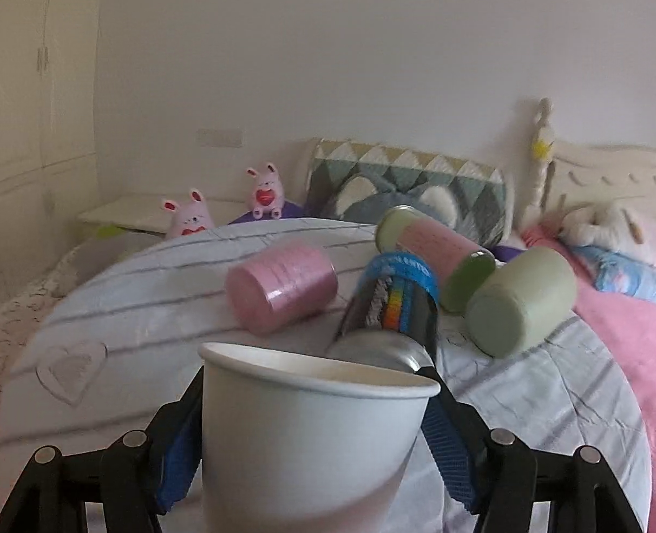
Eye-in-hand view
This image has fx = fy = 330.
range the striped quilt at (148, 306) to the pink cup at (282, 287): 130 mm
extra depth of the pink cup at (282, 287) over the white paper cup at (306, 474): 165 mm
the black can at (392, 316) z-depth: 176 mm
line length the black can at (392, 316) to the green cup at (519, 301): 113 mm
distance camera to pixel (224, 423): 73 mm
camera-to-pink-and-green tube at (435, 246) distance: 297 mm
measured depth of the striped quilt at (148, 306): 262 mm
